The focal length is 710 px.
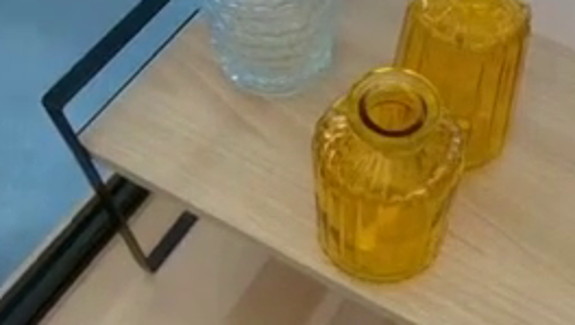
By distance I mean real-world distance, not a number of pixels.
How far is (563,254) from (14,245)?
132.0cm

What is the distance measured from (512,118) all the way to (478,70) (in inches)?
3.44

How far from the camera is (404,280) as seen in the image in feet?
1.07

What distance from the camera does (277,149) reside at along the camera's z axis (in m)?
0.37

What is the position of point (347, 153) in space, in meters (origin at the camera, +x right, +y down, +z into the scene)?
(0.024, -0.003, 0.273)

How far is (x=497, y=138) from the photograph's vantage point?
13.62 inches

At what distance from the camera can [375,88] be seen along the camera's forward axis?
269 mm

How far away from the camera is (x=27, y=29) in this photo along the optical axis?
5.808ft

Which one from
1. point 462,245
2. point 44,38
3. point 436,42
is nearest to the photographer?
point 436,42

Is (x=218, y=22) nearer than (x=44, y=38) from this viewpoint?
Yes

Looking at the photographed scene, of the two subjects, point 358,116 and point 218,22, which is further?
point 218,22

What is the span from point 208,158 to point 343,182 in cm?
11.5

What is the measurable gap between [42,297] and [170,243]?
0.284 feet

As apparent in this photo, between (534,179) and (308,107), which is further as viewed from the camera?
(308,107)

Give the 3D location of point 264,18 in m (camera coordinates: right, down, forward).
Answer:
(-0.008, -0.064, 0.337)

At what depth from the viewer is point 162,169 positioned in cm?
37.0

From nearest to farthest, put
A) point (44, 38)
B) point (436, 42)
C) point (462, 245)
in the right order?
point (436, 42), point (462, 245), point (44, 38)

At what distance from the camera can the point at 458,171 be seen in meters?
0.28

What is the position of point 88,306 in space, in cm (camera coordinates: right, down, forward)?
(-12.8, 9.6, 48.8)

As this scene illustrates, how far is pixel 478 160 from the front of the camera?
1.153ft

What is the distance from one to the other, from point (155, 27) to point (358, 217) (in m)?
0.18

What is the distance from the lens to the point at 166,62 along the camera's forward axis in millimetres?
405

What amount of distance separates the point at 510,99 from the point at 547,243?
0.07m
